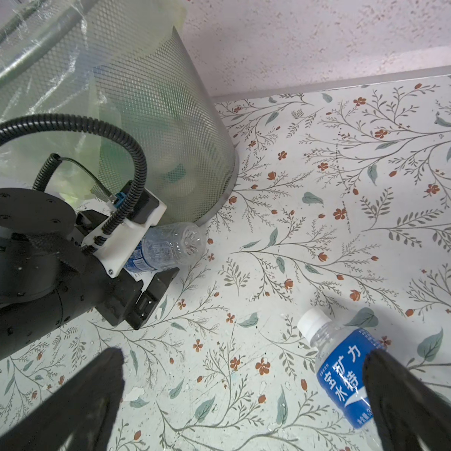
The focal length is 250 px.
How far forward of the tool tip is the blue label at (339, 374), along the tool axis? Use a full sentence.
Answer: The axial distance from the jaws to the blue label at (339, 374) is 2.8 inches.
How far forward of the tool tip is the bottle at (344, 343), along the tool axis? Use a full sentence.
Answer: The axial distance from the jaws to the bottle at (344, 343) is 3.5 inches.
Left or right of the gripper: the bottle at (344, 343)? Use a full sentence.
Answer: With respect to the fingers, the bottle at (344, 343) is located on the right.
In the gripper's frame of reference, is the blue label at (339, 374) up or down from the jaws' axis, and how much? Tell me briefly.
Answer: You'd move 4.4 inches down.
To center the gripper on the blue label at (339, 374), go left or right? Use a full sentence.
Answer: The lateral correction needed for the blue label at (339, 374) is to the right.
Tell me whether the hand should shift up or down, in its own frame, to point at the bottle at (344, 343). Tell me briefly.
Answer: It's down.
